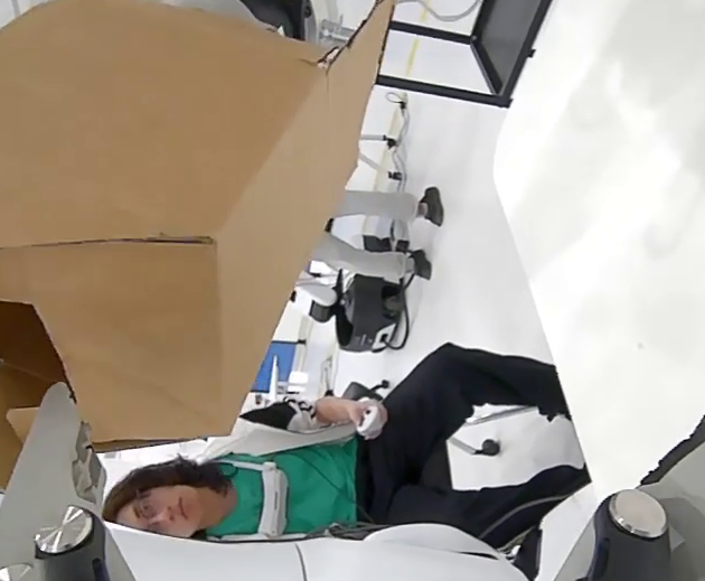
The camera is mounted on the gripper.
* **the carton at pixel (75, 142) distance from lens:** 12.1 cm
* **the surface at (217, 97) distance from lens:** 14.1 cm
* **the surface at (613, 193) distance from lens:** 39.2 cm
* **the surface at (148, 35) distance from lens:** 15.6 cm
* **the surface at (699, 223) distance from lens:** 30.2 cm
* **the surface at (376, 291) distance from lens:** 301.7 cm
